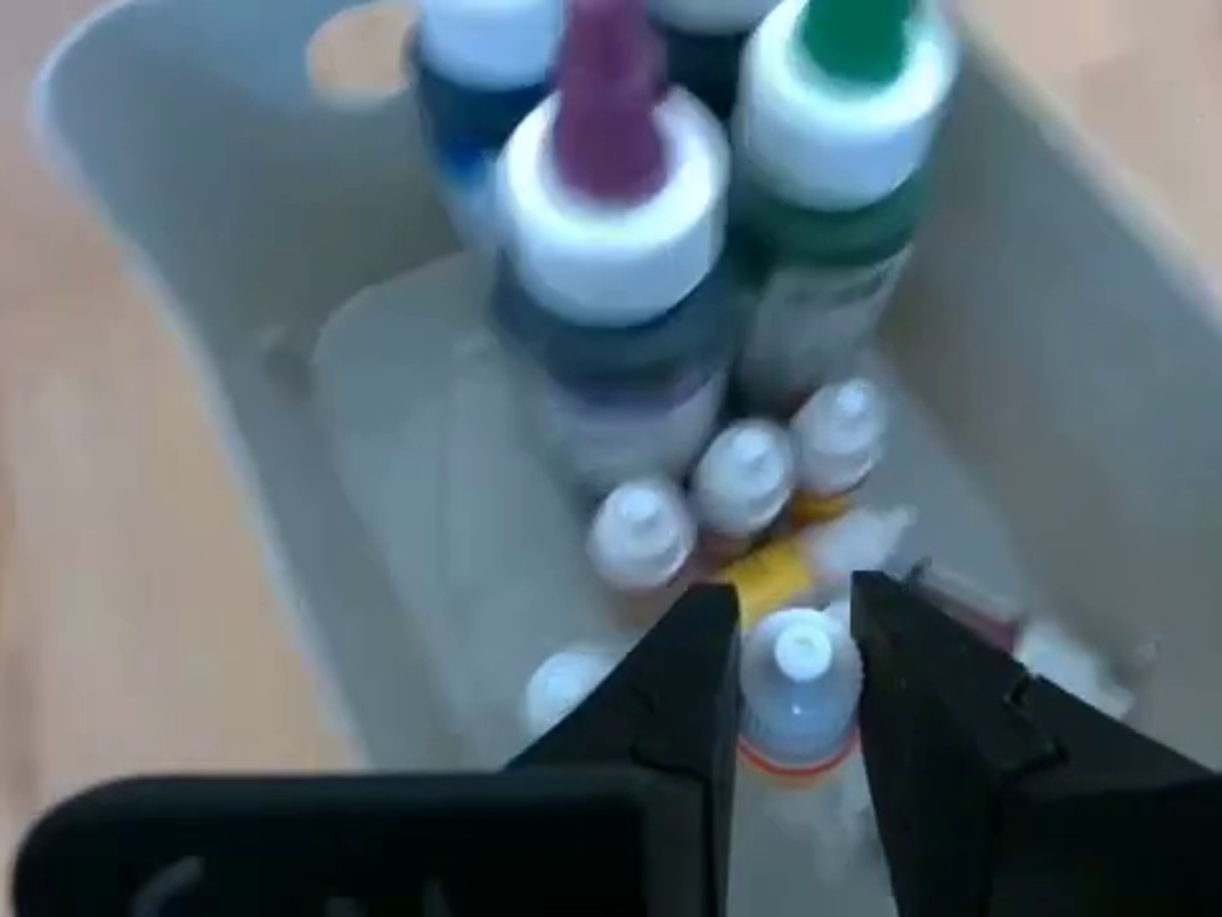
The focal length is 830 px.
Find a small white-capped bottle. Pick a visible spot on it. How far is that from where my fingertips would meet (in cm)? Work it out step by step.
Where the fingertips would meet: pixel (791, 602), depth ≈ 10.9 cm
Small white-capped bottle: pixel (841, 424), depth ≈ 15.2 cm
Ahead = object depth − fingertip depth = 15.2 − 10.9 = 4.3 cm
Right of the fingertips ≈ 1.3 cm
Down from the fingertips ≈ -2.5 cm
Straight-line distance = √(ahead² + right² + down²) = √(4.3² + 1.3² + (-2.5)²) = 5.1 cm
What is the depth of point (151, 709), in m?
0.167
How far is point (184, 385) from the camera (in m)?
0.195
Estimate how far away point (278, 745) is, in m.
0.166
